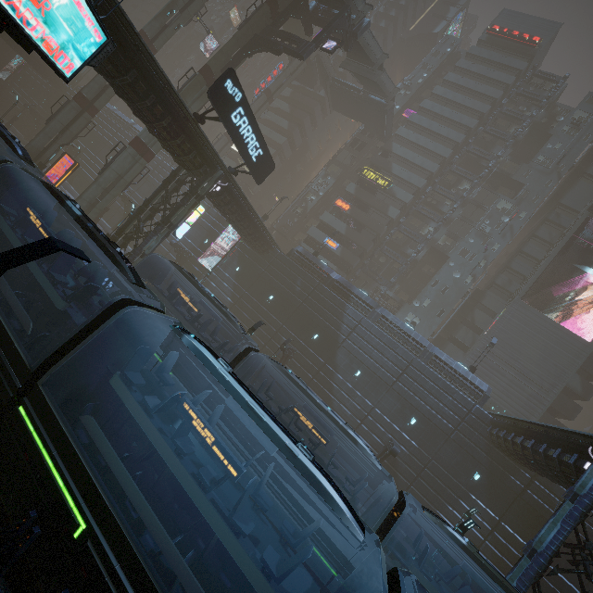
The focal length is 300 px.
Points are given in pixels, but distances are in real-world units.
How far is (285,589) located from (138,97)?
20.6m

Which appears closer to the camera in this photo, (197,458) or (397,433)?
(197,458)

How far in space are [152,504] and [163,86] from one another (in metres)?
18.6

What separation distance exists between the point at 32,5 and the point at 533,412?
46.0 metres

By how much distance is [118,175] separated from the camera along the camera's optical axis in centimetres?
2652

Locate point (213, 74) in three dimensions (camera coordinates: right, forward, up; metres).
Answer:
(-7.61, 27.20, 20.36)

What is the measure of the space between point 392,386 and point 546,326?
2301 cm

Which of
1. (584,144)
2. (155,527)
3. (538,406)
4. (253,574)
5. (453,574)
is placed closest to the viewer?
(253,574)

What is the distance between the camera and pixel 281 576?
5211mm

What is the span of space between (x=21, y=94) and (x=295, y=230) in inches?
2343

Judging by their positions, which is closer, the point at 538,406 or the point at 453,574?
the point at 453,574

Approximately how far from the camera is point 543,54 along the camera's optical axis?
4725 cm

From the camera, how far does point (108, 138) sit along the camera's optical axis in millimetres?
46688

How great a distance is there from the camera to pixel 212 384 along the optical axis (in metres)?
13.4

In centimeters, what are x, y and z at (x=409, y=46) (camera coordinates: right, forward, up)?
(2283, 6012, 5064)

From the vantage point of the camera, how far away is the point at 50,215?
11.5 meters

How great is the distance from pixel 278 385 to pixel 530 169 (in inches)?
1834

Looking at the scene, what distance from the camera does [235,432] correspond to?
12234 millimetres

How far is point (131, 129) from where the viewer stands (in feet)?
155

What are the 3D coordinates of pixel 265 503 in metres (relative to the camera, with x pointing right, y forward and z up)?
(-0.71, 6.82, -4.76)

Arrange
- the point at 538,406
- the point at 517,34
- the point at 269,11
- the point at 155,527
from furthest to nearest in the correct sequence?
the point at 517,34
the point at 538,406
the point at 269,11
the point at 155,527

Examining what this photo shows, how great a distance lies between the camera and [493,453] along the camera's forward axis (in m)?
24.2

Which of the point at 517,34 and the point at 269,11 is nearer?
the point at 269,11
